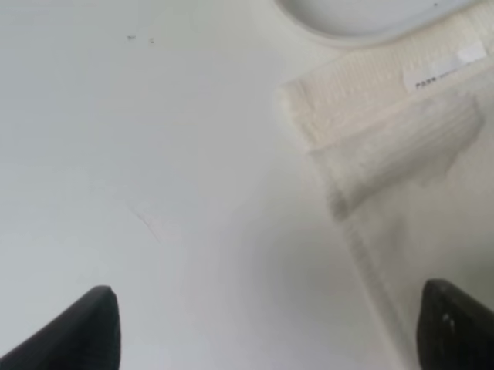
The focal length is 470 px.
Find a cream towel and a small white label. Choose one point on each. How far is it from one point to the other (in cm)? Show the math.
Cream towel: pixel (404, 158), depth ≈ 16.4 cm
Small white label: pixel (417, 79), depth ≈ 16.8 cm
Gap across the image ≈ 2.9 cm
Depth gap = 16.8 - 16.4 = 0.4 cm
Distance = sqrt(gap across the image^2 + depth gap^2) = sqrt(2.9^2 + 0.4^2) = 2.9 cm
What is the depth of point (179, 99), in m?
0.183
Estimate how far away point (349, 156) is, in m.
0.168
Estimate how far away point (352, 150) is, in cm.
16.8
